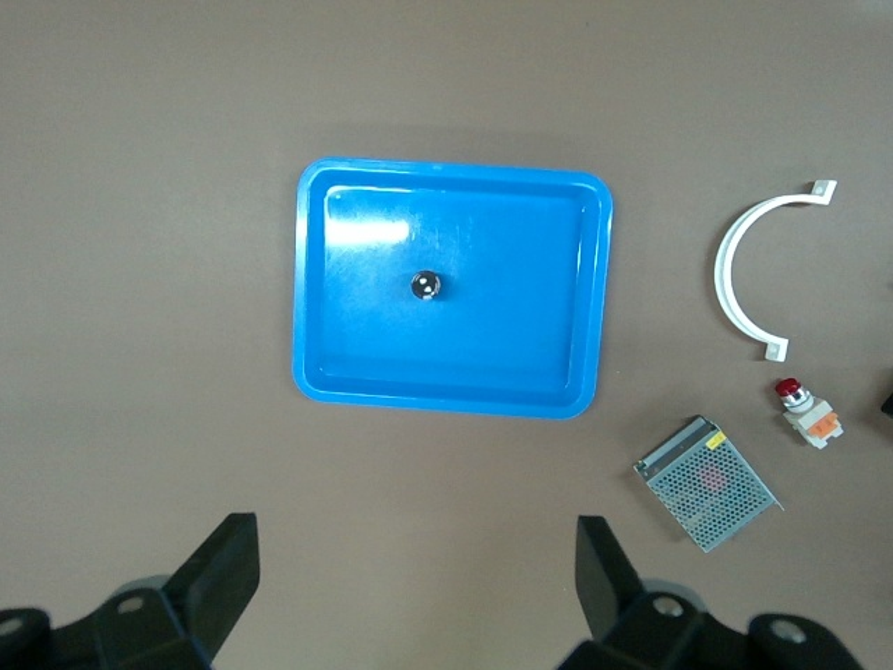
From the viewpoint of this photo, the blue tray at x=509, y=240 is 60.1 cm away.
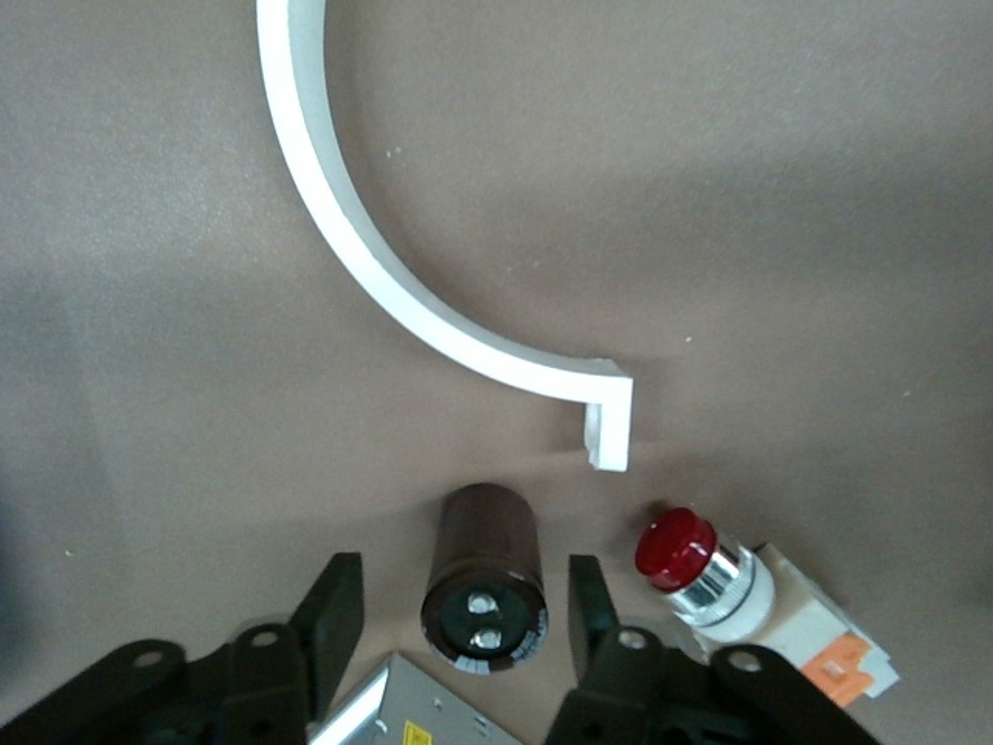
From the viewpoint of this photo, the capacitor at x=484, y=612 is 13.5 cm away.
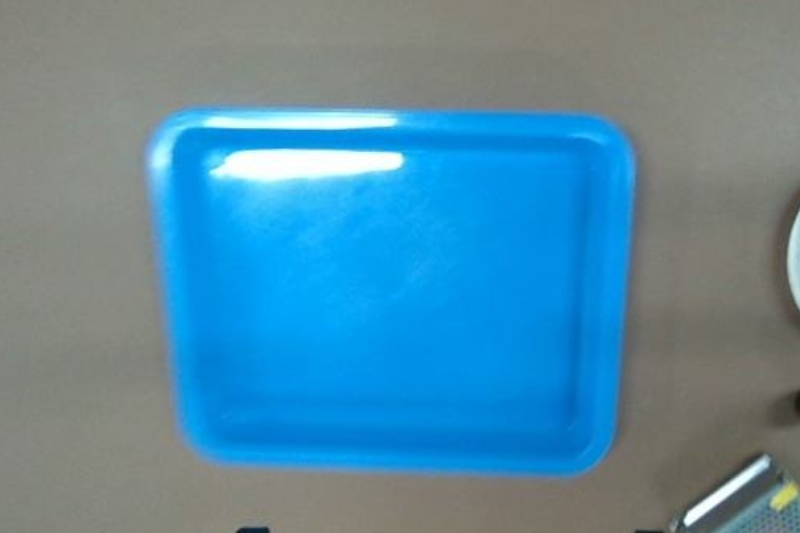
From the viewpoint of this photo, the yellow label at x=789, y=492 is 46.5 cm away.
